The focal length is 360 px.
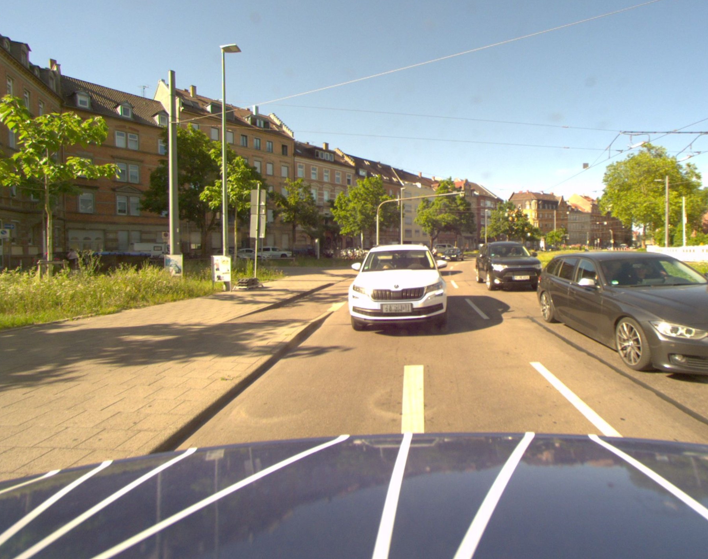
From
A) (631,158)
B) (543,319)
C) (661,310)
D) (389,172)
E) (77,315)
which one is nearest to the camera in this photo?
(661,310)

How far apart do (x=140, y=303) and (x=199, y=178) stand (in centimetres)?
2321

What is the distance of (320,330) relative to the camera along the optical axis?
8.00 metres

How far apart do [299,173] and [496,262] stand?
1993 inches

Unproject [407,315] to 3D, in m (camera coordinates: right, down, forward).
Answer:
(1.01, 0.62, 6.33)

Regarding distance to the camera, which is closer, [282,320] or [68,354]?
[68,354]

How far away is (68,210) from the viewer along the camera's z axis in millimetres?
40350

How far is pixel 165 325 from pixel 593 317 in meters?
8.19

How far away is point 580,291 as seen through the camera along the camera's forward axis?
4.79 m

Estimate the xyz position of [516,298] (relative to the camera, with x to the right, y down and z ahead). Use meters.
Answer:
(5.11, 0.61, 10.58)

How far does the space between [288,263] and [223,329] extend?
25.4 m

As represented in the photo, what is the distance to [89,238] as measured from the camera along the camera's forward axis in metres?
41.9

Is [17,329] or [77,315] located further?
[77,315]

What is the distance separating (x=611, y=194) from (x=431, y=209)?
27908mm

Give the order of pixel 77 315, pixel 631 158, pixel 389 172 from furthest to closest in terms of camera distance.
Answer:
pixel 389 172, pixel 631 158, pixel 77 315

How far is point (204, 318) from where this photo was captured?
9207 mm

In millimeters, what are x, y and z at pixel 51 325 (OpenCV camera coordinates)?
(-5789, 857, 8220)

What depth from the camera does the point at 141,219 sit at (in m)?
44.5

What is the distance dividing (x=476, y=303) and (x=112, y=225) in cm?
4409

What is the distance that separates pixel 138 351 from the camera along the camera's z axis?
21.2 feet

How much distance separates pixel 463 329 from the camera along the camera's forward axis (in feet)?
23.5

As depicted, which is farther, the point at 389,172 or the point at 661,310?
the point at 389,172

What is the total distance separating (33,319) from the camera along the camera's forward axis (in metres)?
8.80
